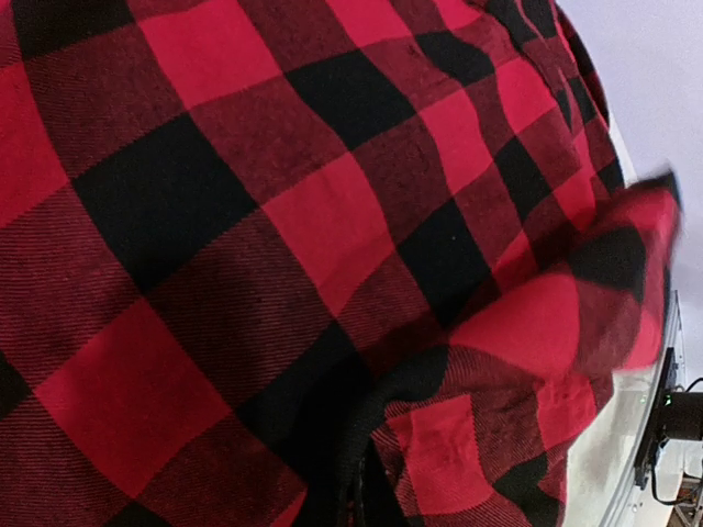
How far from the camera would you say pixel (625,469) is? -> The camera is 0.264 m from pixel (625,469).
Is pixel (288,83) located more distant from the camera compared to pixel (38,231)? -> Yes.
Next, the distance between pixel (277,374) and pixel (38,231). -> Around 0.077 m, point to point.
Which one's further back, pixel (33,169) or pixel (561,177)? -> Pixel (561,177) is the more distant one.
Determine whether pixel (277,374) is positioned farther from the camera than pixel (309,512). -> Yes.
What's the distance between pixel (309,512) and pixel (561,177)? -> The distance is about 0.213 m.
